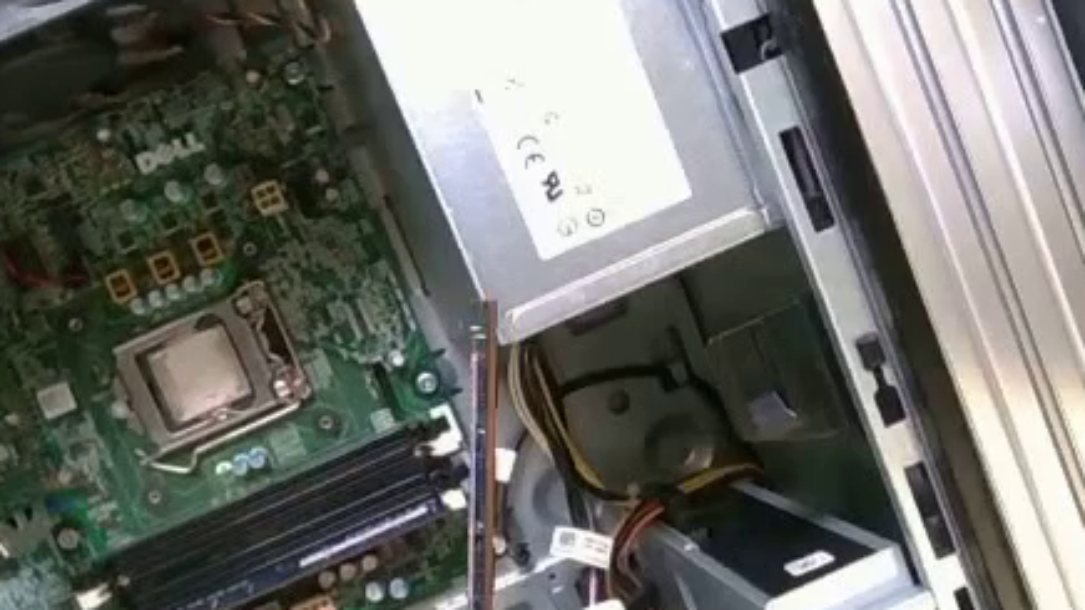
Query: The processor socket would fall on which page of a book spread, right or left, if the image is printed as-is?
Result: left
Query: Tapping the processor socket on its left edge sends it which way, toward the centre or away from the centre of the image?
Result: toward the centre
